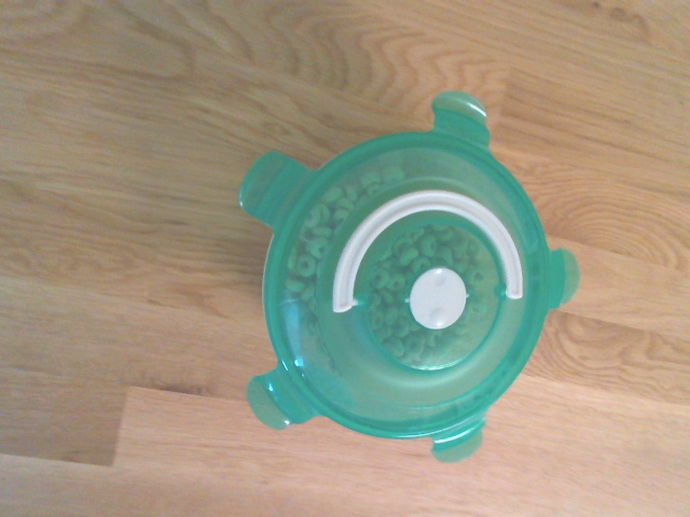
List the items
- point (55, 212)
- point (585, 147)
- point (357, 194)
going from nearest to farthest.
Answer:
point (357, 194)
point (55, 212)
point (585, 147)

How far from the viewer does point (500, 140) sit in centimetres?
44.5

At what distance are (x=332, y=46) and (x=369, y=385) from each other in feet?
0.687

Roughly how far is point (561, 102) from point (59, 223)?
0.333 metres

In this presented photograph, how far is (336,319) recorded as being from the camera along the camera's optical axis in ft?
1.044

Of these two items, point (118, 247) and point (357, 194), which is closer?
point (357, 194)

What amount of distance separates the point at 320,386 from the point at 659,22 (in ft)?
1.172

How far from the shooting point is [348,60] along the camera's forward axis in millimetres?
409

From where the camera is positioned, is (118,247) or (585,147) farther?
(585,147)

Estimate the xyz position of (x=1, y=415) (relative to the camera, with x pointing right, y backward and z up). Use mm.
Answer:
(-196, -376, -93)

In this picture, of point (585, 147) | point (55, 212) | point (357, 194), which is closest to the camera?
point (357, 194)

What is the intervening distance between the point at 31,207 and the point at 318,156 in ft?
0.549

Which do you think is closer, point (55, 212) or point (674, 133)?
point (55, 212)

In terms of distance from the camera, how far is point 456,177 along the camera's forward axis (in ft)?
1.068

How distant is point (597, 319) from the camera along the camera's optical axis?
475mm

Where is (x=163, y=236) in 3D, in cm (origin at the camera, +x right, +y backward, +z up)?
(-10.9, -39.1, 1.0)

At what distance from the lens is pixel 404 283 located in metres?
0.317

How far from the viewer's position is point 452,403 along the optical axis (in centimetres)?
34.5

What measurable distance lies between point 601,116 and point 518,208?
6.54 inches

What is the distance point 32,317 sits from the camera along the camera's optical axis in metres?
0.376

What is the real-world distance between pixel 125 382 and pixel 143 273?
0.067 m

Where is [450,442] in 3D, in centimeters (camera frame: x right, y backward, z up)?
(5.8, -36.6, -10.6)

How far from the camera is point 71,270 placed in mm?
379
